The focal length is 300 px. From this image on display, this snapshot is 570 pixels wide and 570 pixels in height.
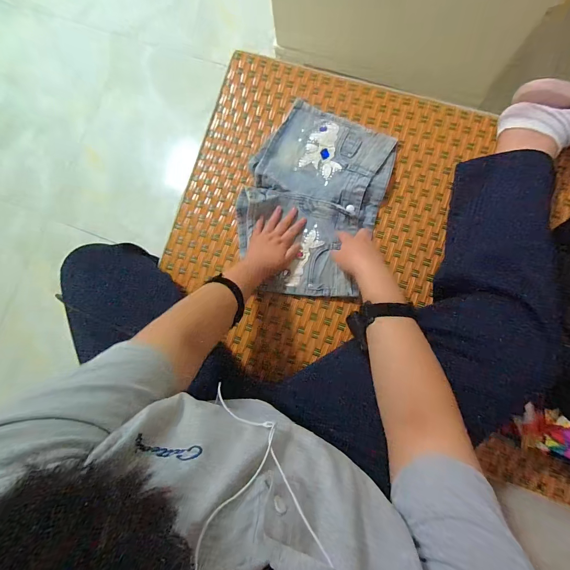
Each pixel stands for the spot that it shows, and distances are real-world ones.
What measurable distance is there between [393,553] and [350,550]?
0.040 m

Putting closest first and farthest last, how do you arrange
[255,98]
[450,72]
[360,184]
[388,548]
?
[388,548], [360,184], [255,98], [450,72]

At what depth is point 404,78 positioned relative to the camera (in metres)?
1.035

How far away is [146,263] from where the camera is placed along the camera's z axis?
665 mm

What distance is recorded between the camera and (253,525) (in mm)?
202

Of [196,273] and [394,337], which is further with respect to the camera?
[196,273]

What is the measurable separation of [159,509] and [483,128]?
81.2 cm

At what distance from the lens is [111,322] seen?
0.616 metres

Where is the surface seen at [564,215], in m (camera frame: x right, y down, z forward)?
(0.553, -0.138, 0.597)

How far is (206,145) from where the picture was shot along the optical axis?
690 millimetres

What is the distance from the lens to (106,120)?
1.436 meters

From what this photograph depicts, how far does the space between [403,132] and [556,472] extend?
72.1 centimetres

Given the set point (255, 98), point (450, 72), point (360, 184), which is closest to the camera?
point (360, 184)

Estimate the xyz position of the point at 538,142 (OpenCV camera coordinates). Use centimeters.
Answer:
(48.1, -27.0, 57.1)

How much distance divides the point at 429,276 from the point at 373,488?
1.418 feet

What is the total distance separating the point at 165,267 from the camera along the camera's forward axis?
0.674m

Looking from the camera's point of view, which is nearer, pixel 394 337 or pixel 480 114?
pixel 394 337

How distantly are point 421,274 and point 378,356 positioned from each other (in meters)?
0.255

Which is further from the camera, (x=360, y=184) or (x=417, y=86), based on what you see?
(x=417, y=86)

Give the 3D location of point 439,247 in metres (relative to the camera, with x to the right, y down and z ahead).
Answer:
(0.313, -0.076, 0.611)

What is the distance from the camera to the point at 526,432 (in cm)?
51.2

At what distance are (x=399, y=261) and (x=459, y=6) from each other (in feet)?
2.611

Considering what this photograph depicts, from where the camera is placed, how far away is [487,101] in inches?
39.68
